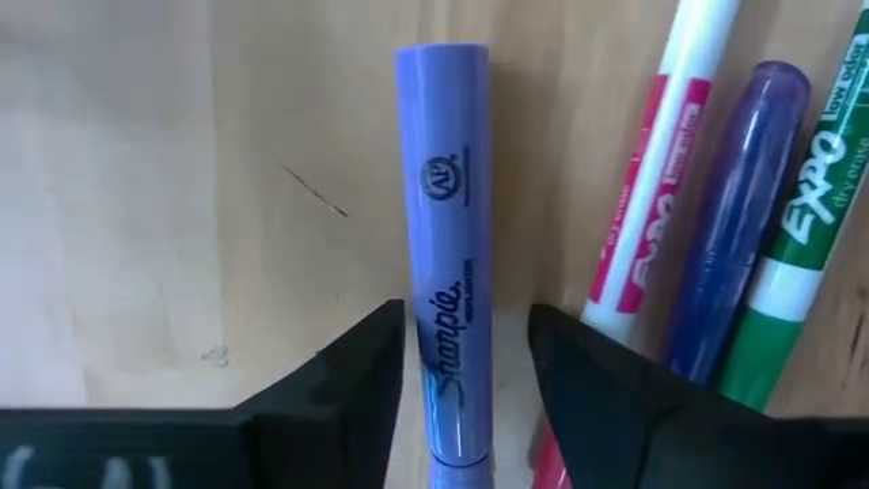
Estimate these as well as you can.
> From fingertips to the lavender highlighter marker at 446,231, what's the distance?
3.9 cm.
